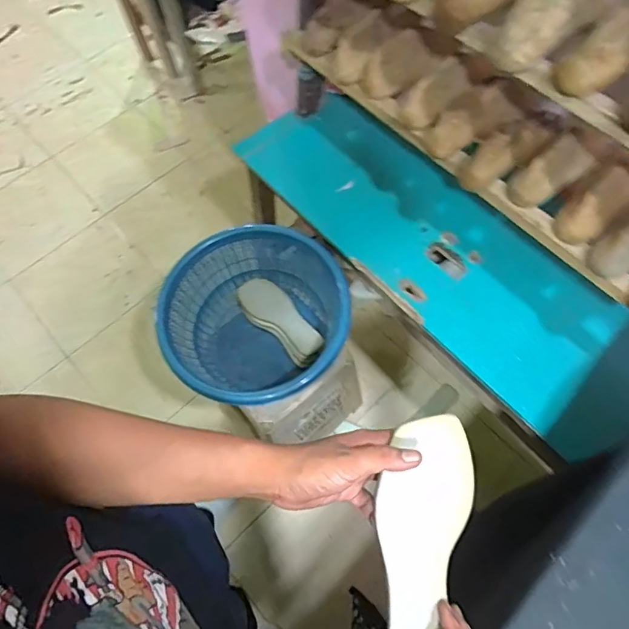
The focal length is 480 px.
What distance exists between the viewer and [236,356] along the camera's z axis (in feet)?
3.834

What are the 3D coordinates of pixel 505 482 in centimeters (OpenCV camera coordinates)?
(50.2, 44.1, 127.7)

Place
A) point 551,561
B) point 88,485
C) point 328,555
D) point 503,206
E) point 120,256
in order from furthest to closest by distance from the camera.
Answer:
point 120,256, point 328,555, point 503,206, point 551,561, point 88,485

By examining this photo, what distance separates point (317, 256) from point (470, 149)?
435 millimetres

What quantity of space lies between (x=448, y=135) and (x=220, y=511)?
1.111 meters

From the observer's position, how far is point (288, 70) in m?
1.120

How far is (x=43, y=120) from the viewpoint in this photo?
2.161m

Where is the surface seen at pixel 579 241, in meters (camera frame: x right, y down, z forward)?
(0.379, -0.105, 0.695)

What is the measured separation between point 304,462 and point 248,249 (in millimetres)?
761

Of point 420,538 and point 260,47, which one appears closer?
point 420,538

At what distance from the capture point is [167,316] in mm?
1006

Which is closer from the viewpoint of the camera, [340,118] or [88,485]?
[88,485]

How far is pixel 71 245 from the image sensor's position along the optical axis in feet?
5.955

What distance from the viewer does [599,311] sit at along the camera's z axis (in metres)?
0.892

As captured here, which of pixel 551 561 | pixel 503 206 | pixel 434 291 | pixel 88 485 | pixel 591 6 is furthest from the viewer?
pixel 434 291

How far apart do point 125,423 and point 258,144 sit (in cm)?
89.8

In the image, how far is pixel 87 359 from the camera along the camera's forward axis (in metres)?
1.626

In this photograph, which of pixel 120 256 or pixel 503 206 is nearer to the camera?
pixel 503 206

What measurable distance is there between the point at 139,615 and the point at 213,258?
83.2 centimetres

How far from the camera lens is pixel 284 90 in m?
1.154

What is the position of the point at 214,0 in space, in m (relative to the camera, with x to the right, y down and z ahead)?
(-0.408, -1.277, 1.975)

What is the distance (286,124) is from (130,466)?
93.4 cm

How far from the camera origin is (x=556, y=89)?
56.1 centimetres
